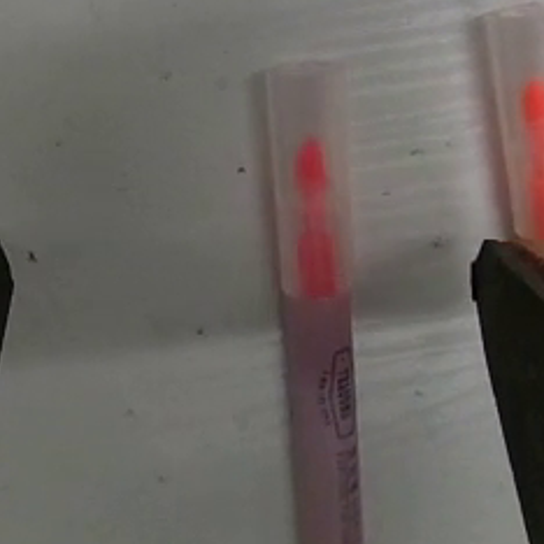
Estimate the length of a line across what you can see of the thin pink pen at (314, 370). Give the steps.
Physical size: about 1.2 cm
Endpoints: (286, 372), (351, 369)
Size in the image = sqrt((351 - 286)^2 + (372 - 369)^2) = 65 px
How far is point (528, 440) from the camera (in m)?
0.12
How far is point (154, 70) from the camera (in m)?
0.15
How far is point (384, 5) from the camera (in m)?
0.15
